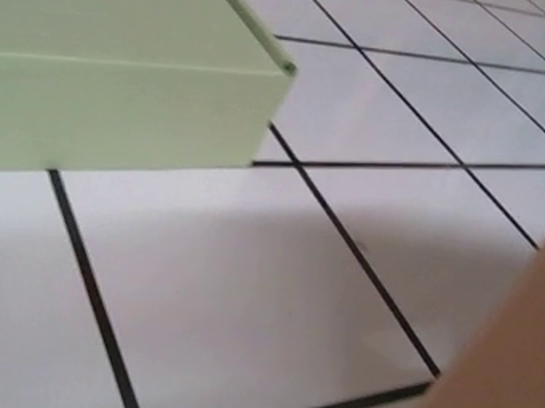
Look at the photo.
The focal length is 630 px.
Roughly how far is the green box at <8, 31> from the table at <214, 303> in the actual scene?
Options: 0.045m | 0.097m | 0.010m | 0.021m
0.097m
Roughly how far is point <293, 258> from point <266, 61> in the actual scene?
Options: 0.027m | 0.042m | 0.067m
0.067m
Roughly how far is point <541, 2> from point <448, 328> in the actual scene?
Options: 0.947m | 0.511m | 0.276m
0.511m
Roughly how far is point <189, 316> from point <55, 365> in the actual scene?
Options: 0.020m | 0.042m
0.042m
please estimate depth for the table at <214, 303>
Options: 0.086m | 0.184m
0.184m
Tell me how far into the scene the green box at <8, 31> sits, measured from the camera.
Options: 0.332m | 0.170m
0.170m
What distance is point <293, 258> from the camera at?
Options: 0.213m | 0.358m
0.213m
